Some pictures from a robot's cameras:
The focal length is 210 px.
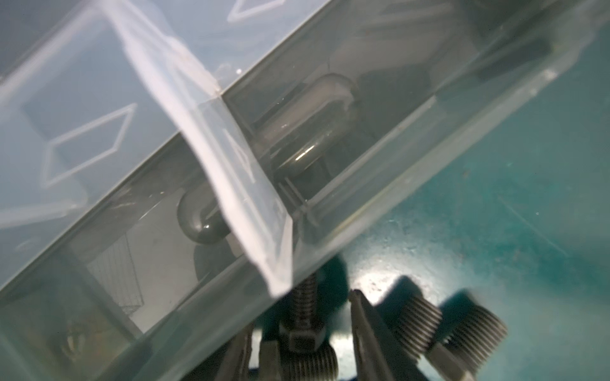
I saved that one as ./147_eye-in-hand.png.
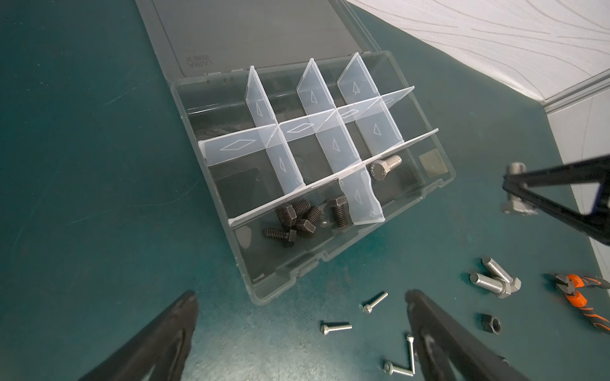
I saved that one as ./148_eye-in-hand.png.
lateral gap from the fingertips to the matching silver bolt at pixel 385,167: 11 centimetres right
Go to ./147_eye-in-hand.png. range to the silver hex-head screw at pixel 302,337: 9 centimetres
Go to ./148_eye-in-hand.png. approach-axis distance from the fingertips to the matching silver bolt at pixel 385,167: 20 centimetres
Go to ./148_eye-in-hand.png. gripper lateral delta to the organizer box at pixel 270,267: 3 centimetres left
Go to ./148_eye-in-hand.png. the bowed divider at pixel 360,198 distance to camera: 24 centimetres
